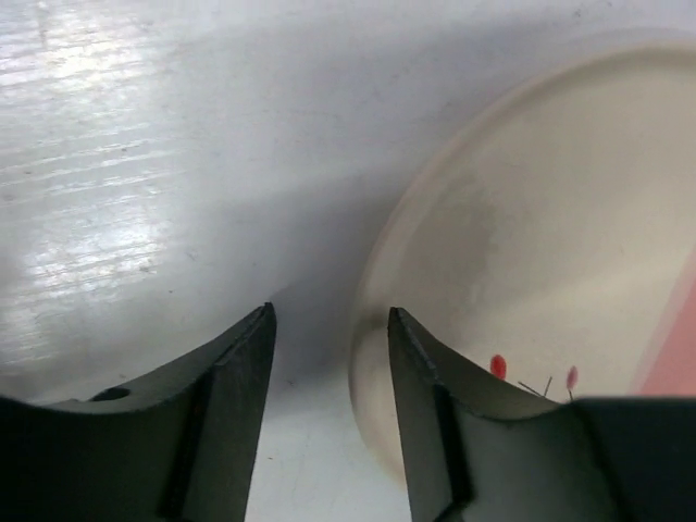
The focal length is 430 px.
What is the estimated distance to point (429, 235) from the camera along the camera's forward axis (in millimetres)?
152

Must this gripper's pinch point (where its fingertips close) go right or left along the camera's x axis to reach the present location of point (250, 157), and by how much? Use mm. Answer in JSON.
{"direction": "left", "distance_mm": 23}

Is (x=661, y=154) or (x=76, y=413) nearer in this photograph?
(x=76, y=413)

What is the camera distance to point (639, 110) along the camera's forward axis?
0.15m

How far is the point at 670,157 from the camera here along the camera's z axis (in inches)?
6.31

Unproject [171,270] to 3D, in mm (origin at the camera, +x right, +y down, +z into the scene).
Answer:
(-57, 2, 137)

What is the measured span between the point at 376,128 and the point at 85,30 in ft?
0.28

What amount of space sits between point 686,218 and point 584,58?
84 millimetres

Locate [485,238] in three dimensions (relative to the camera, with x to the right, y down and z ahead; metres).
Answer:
(0.052, -0.009, 0.157)

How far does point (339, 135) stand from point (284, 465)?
0.13 metres

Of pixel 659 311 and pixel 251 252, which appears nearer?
pixel 251 252

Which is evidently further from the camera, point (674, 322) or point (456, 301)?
point (674, 322)

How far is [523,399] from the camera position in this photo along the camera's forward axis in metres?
0.07

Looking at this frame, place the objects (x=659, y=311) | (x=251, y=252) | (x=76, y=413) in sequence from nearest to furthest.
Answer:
(x=76, y=413), (x=251, y=252), (x=659, y=311)

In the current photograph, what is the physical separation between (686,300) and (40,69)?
0.841 ft

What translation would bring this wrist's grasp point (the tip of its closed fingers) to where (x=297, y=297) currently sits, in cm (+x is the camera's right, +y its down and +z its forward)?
(-1.1, -0.6, 0.1)

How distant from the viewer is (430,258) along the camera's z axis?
15.6 cm

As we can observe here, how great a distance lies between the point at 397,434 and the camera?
0.18 m

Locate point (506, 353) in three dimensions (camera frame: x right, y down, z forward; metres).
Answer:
(0.067, 0.038, 0.178)

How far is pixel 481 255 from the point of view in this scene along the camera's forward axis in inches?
6.28

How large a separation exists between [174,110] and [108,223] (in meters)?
0.04

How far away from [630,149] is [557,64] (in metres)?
0.05

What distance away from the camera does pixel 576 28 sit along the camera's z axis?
13.7 cm

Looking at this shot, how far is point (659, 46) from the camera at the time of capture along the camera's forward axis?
14.5 centimetres

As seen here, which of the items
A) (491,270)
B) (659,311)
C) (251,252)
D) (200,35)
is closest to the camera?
(200,35)

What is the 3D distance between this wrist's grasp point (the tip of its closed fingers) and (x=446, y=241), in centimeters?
5.0

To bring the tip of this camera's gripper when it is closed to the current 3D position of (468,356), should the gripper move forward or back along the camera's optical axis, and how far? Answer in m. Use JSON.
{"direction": "forward", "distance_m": 0.025}
